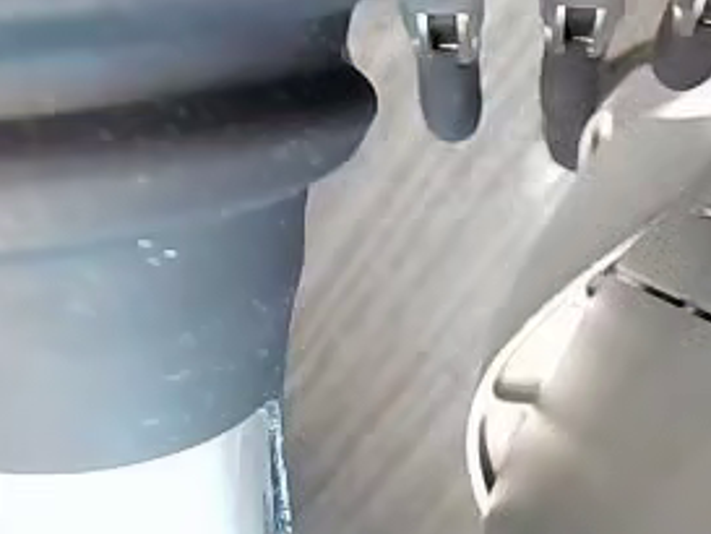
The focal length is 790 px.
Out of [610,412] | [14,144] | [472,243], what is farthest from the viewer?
[472,243]

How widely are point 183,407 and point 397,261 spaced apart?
0.61m

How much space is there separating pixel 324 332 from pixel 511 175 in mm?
226

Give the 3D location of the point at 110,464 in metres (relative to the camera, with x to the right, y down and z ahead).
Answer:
(-0.019, 0.016, 0.067)

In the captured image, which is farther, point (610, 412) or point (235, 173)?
point (610, 412)

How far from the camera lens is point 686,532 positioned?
0.12 metres

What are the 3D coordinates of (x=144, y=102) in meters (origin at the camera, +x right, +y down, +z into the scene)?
(-0.012, -0.010, 0.050)

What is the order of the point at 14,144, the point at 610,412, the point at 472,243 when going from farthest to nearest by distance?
1. the point at 472,243
2. the point at 610,412
3. the point at 14,144

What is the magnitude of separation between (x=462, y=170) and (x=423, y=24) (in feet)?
1.55

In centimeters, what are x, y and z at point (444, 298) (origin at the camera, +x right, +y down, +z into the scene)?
(7.5, 2.8, 67.0)

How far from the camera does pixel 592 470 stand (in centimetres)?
15.1

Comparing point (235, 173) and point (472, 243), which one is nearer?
point (235, 173)

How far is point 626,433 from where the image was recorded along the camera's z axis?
0.15 metres

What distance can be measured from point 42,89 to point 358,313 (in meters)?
0.66

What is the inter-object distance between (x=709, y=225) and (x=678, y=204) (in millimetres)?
22

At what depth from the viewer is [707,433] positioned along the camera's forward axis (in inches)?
5.20

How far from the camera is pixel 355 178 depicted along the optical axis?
2.208 feet

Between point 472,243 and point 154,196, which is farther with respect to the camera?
point 472,243

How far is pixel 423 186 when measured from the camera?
0.65 meters

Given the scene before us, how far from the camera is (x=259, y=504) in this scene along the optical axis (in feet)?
0.34

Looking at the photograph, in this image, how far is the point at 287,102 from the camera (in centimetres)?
5.6

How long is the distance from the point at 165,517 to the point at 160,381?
0.071 ft

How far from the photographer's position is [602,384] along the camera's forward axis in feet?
0.57
